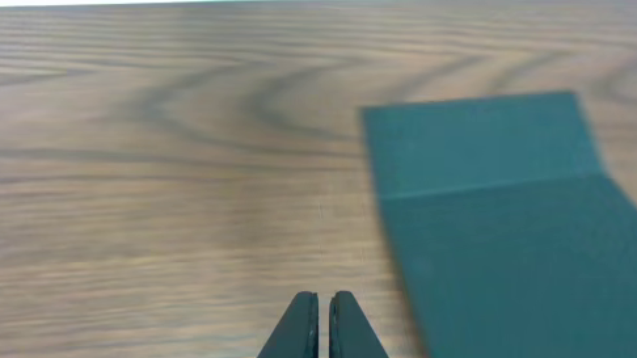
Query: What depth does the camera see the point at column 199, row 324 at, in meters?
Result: About 0.285 meters
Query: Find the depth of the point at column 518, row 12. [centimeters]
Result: About 39.3 centimeters
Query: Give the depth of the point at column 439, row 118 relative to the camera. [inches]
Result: About 13.7 inches
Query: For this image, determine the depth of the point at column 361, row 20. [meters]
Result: About 0.370 meters
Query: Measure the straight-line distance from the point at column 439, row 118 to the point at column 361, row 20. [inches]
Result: About 4.4 inches
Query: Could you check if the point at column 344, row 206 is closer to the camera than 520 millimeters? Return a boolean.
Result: True
